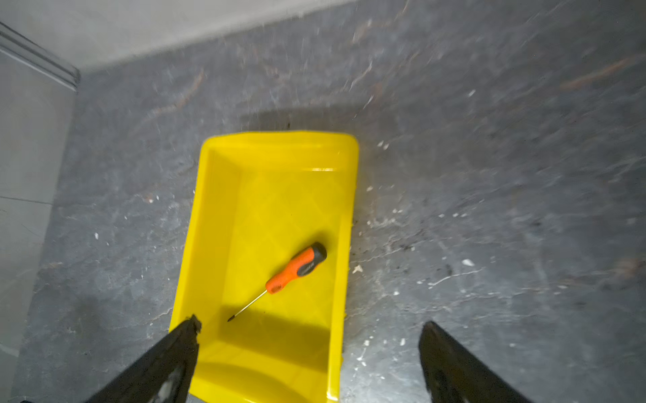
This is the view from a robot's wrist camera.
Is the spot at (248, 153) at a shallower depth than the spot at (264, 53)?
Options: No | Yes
Yes
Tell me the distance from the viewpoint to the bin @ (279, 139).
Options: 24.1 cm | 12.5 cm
24.1 cm
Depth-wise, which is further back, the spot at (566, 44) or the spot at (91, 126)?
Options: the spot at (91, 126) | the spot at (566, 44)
the spot at (91, 126)
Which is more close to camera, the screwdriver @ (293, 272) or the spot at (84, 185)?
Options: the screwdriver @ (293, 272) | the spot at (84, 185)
the screwdriver @ (293, 272)
